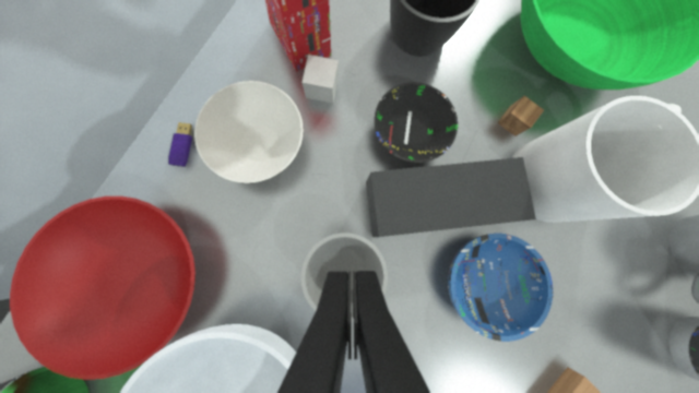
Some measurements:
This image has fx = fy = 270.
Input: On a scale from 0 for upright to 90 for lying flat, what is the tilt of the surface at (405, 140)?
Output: 90 deg
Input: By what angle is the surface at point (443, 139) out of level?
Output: 53 deg
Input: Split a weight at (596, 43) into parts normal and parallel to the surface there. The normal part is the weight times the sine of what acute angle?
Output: 89 deg
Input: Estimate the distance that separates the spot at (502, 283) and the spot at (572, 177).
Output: 0.12 meters
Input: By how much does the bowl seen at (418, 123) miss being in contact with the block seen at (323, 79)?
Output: 0.05 meters
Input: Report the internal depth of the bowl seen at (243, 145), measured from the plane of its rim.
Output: 0.03 meters
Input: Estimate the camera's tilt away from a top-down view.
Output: 9 deg
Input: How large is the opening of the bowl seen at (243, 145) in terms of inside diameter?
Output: 0.09 meters
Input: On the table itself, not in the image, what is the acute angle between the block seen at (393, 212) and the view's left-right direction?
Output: 6 deg
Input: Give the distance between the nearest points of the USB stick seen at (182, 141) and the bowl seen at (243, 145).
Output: 0.03 meters
